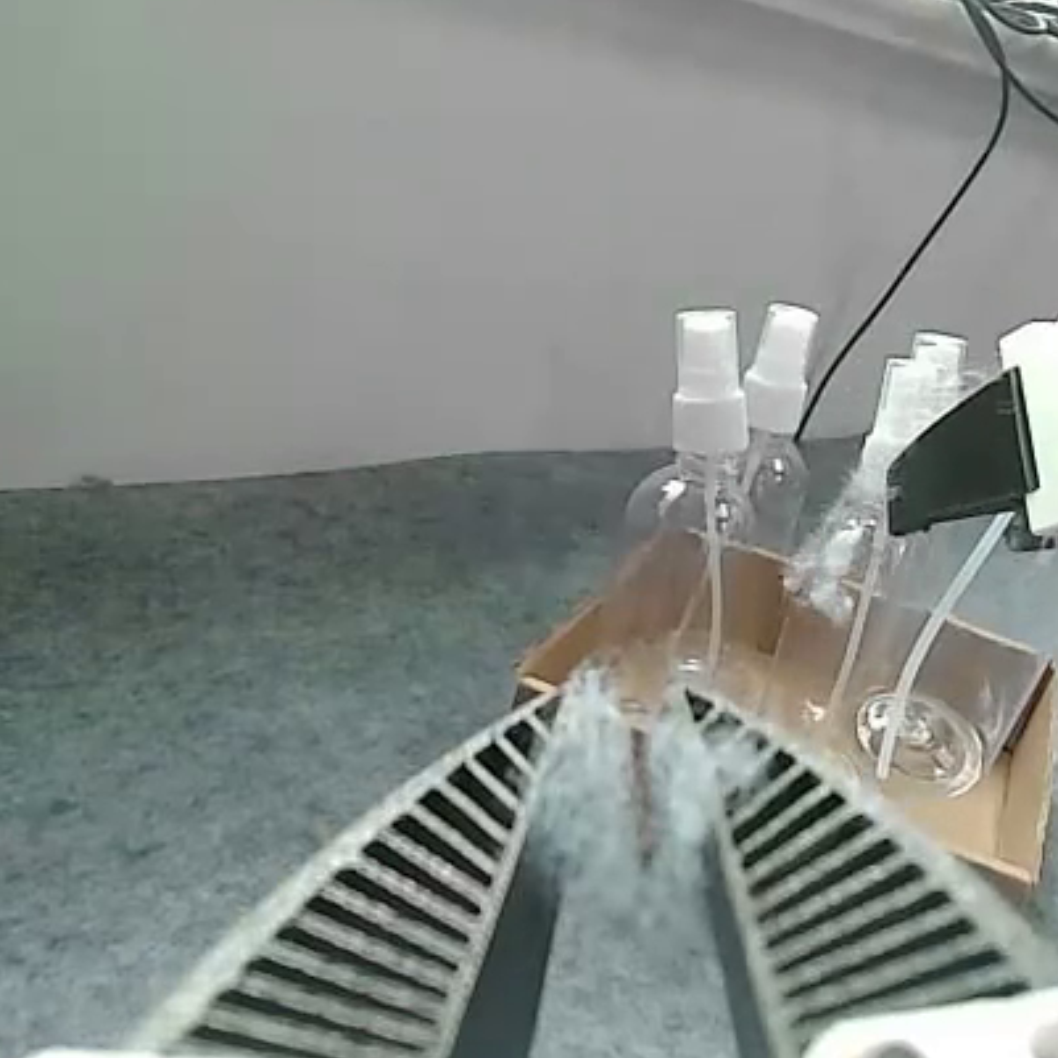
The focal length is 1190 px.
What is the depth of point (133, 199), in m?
0.434
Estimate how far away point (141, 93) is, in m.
0.420
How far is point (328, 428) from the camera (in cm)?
53.0
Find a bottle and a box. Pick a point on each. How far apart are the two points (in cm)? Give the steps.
Bottle: at (666, 623), depth ≈ 37.8 cm
Box: at (995, 824), depth ≈ 40.4 cm
Gap in the image plane ≈ 13.2 cm
Depth gap = 40.4 − 37.8 = 2.6 cm
Straight-line distance = √(gap in the image plane² + depth gap²) = √(13.2² + 2.6²) = 13.5 cm
